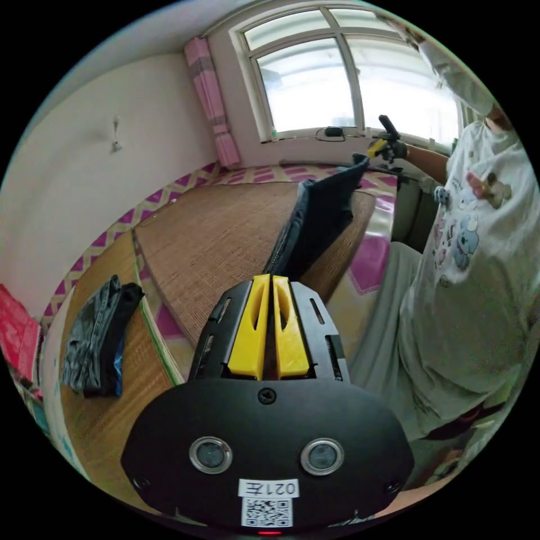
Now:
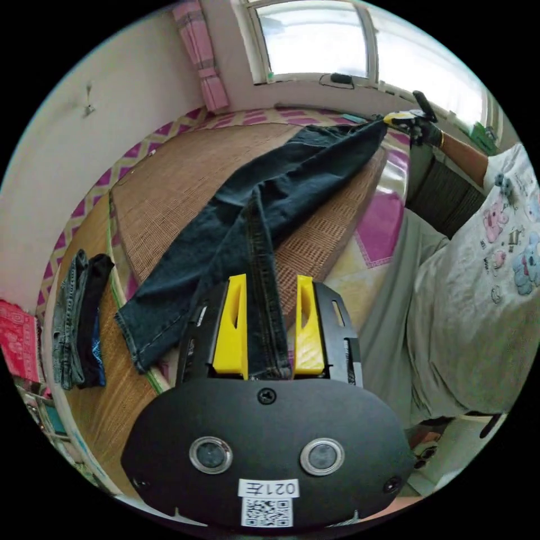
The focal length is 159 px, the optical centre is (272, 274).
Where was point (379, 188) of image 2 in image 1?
[368, 233]
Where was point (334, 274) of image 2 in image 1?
[331, 304]
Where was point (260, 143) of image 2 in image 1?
[270, 200]
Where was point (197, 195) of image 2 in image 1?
[222, 244]
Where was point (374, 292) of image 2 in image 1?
[366, 313]
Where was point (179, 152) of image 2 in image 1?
[199, 203]
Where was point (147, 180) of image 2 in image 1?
[171, 226]
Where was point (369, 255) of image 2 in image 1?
[360, 285]
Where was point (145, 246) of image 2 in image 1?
[176, 282]
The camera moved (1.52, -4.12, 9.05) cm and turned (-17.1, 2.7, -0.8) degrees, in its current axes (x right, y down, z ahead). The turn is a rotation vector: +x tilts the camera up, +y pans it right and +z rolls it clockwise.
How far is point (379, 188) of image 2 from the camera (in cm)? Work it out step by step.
Match in image 1: (368, 233)
Lens distortion: too large to triangulate
Estimated depth ≈ 33.9 cm
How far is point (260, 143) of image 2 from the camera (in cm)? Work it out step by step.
Match in image 1: (270, 200)
Lens distortion: too large to triangulate
Estimated depth ≈ 53.1 cm
